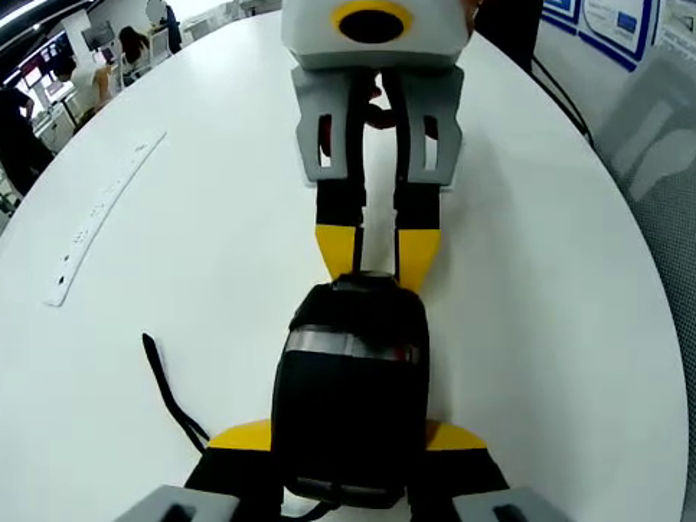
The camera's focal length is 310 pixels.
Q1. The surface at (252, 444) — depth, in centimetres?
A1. 8.5 cm.

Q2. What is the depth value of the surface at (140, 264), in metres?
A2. 0.233 m.

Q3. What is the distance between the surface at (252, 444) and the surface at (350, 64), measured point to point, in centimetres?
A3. 16.7 cm.

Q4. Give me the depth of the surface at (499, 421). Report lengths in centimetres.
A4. 13.5 cm.

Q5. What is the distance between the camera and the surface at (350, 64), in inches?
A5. 5.0 in.

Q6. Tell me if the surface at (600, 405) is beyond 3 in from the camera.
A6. Yes.

